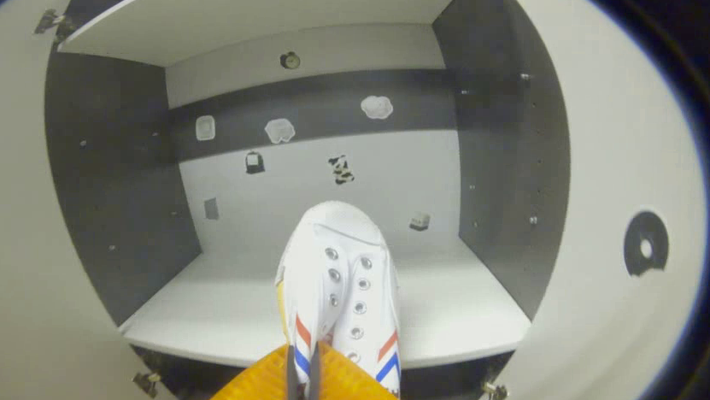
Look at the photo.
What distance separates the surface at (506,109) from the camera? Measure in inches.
10.7 inches.

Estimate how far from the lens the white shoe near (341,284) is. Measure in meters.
0.137 meters.

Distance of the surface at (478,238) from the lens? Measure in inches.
15.8 inches.

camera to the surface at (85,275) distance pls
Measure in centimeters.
18.8 centimeters.

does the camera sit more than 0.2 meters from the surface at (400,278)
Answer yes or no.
Yes.

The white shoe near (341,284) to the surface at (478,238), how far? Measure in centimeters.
33.4 centimeters.

